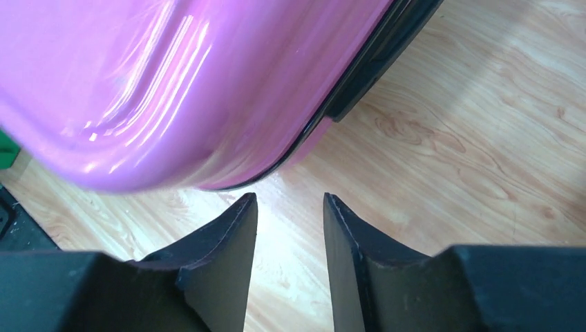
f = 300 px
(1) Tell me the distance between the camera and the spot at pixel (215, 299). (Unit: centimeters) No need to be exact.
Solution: 7
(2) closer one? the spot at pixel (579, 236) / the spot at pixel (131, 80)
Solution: spot at pixel (131, 80)
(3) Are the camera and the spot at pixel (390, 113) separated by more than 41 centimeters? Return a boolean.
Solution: false
